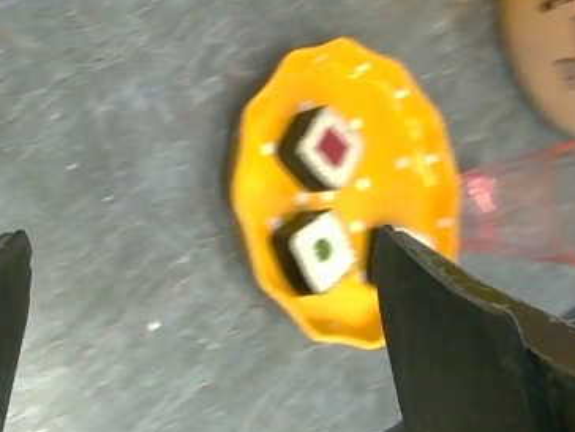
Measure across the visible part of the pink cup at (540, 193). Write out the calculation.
Physical size ≈ 9.4 cm
Edge pixels: (540, 151), (540, 260)
Size in the image = 260 - 151 = 109 px
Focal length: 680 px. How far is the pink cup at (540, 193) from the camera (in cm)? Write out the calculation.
Depth = focal length * physical size / size in the image = 680 * 9.4 / 109 = 58.6 cm
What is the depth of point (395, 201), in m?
0.474
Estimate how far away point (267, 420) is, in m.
0.404
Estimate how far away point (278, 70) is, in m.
0.412
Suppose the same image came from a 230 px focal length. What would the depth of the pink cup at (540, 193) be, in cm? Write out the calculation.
Depth = focal length * physical size / size in the image = 230 * 9.4 / 109 = 19.8 cm
